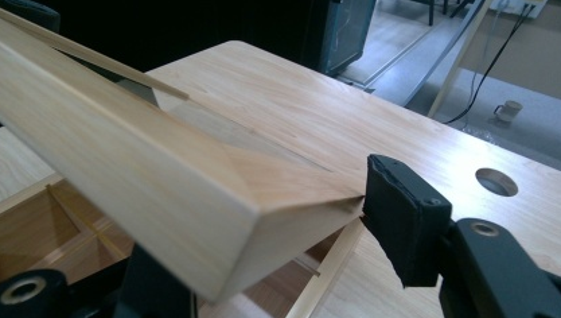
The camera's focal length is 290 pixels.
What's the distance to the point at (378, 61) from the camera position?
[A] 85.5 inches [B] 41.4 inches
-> [A] 85.5 inches
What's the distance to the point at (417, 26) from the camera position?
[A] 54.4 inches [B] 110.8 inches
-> [B] 110.8 inches
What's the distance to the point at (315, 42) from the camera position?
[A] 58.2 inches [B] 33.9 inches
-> [A] 58.2 inches
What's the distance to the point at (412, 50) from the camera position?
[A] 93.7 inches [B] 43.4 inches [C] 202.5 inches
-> [A] 93.7 inches
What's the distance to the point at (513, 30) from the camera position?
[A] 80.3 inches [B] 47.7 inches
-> [B] 47.7 inches
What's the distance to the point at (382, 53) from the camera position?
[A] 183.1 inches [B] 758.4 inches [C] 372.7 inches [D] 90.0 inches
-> [D] 90.0 inches
